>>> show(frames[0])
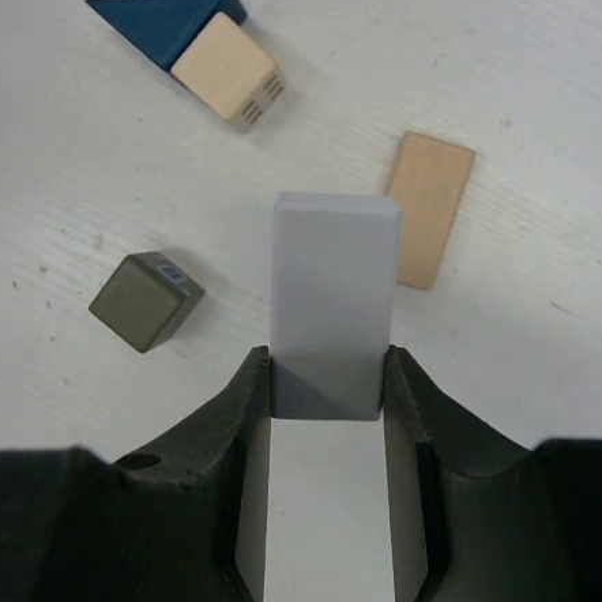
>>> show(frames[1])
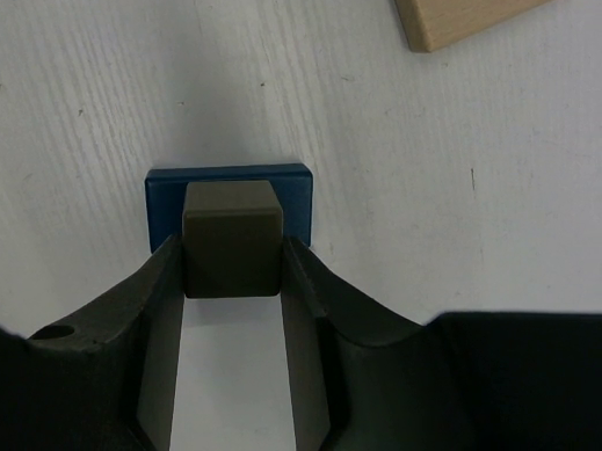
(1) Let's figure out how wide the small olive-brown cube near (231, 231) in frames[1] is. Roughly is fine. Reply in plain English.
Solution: Somewhere near 1 inch.
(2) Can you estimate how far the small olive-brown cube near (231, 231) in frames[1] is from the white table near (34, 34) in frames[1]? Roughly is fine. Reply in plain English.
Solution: 4 inches or so.
